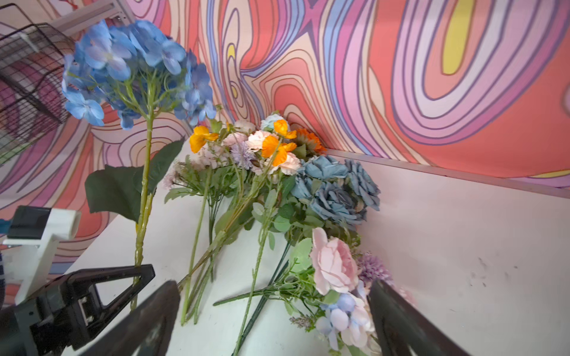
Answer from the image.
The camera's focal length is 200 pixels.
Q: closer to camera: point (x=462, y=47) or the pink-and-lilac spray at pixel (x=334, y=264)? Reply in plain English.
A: The pink-and-lilac spray at pixel (x=334, y=264) is in front.
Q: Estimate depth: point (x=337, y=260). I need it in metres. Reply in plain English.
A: Close to 0.220 metres.
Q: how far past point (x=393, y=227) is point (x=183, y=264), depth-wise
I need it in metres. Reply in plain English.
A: 0.062 metres farther.
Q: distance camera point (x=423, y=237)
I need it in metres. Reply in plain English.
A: The depth is 0.348 metres.
